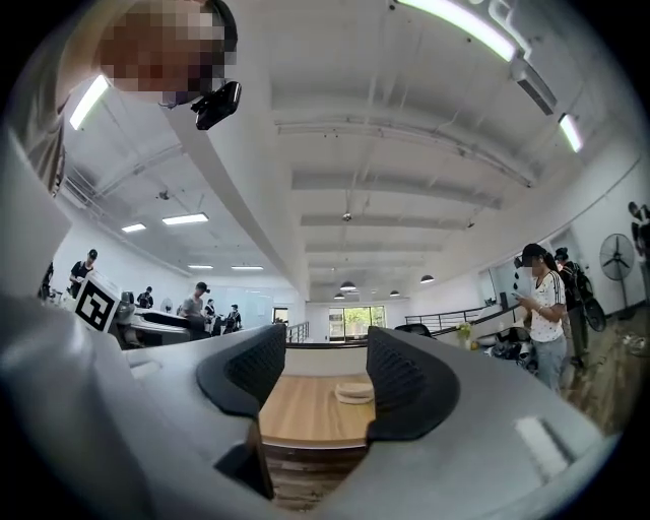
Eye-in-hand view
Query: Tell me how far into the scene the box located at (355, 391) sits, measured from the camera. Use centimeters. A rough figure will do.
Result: I'd say 69 centimeters.
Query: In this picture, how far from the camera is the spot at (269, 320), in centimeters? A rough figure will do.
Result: I'd estimate 546 centimeters.
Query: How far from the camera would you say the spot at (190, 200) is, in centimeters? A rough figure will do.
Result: That's 298 centimeters.
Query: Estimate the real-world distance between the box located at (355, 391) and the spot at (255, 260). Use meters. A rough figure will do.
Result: Just about 6.10 meters.
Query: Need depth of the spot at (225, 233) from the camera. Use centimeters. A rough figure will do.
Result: It's about 457 centimeters away.
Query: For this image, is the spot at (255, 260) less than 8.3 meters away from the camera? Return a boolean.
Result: True
